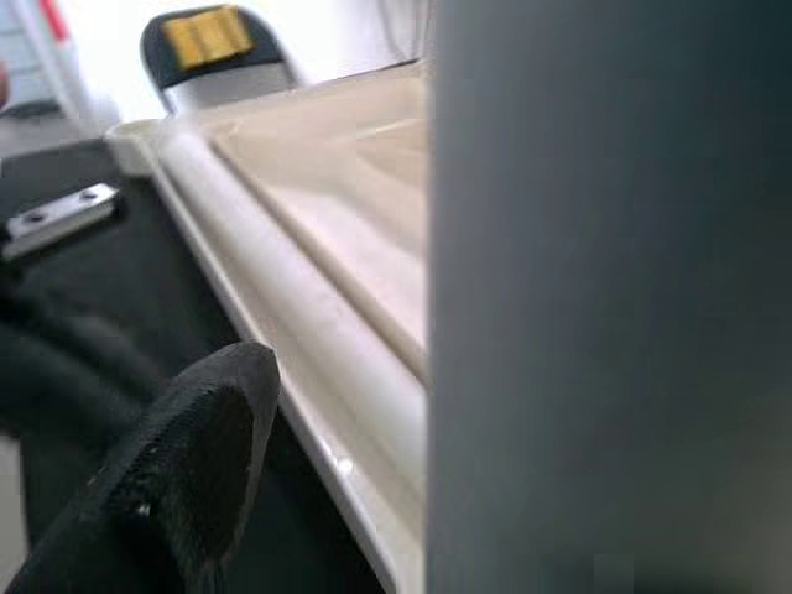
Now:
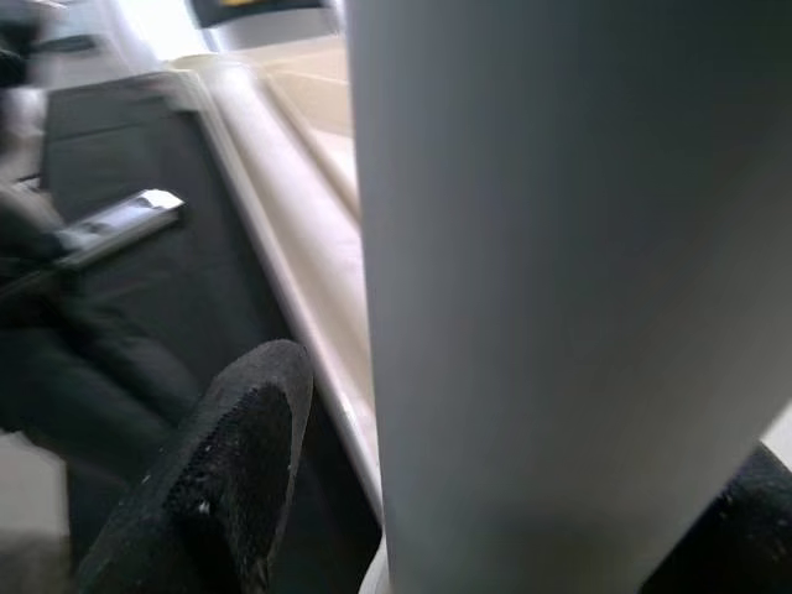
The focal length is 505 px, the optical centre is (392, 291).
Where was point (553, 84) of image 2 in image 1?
out of view
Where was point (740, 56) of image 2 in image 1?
out of view
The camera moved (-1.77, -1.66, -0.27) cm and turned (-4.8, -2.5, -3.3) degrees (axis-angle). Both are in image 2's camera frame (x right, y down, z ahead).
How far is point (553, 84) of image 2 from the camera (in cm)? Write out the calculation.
Same point in image 1: out of view, so can't triangulate
Estimated depth: about 3.3 cm
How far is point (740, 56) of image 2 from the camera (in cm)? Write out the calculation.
Same point in image 1: out of view, so can't triangulate
Estimated depth: about 3.0 cm
